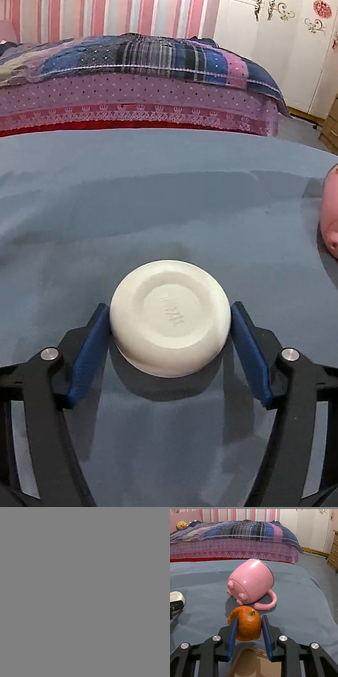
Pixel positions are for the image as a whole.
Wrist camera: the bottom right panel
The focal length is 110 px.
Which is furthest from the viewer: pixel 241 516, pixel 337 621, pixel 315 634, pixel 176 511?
pixel 241 516

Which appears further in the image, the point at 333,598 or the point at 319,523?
the point at 319,523

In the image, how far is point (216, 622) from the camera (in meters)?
0.18

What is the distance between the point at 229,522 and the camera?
159.2cm

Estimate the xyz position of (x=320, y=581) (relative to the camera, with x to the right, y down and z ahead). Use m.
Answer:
(0.894, -0.141, 1.244)

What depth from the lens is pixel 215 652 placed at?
0.06 m

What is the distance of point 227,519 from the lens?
94.72 inches

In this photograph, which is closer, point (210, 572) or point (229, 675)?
point (229, 675)

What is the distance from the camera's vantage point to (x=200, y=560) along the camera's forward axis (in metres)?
1.12

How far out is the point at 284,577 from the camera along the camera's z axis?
0.28m

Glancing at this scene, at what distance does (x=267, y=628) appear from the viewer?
93 millimetres

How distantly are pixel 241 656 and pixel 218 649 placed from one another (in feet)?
0.27

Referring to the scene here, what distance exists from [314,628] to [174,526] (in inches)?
104.49

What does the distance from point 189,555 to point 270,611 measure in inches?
51.47

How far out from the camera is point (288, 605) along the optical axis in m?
0.21

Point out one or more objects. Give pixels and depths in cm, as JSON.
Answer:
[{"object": "pink pig mug", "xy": [250, 582], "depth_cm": 18.1}, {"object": "grey-blue bench", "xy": [200, 584], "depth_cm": 25.2}, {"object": "orange peel", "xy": [249, 624], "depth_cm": 11.1}]

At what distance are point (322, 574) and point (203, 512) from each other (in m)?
3.39

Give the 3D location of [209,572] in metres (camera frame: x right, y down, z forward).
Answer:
(-0.123, -0.058, 0.274)
